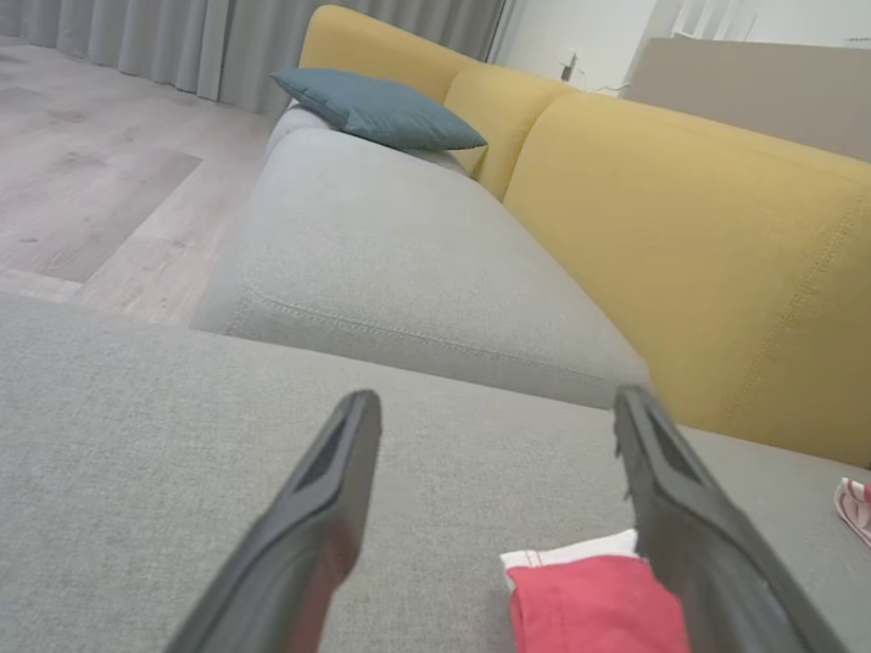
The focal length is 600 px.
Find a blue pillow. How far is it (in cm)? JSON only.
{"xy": [372, 107], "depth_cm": 159.9}
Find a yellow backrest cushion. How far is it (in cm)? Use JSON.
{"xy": [777, 266], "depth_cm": 70.5}
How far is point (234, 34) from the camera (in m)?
3.199
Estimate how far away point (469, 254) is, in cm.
85.9
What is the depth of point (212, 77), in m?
3.227
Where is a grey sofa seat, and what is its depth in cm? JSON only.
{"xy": [3, 458], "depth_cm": 25.7}
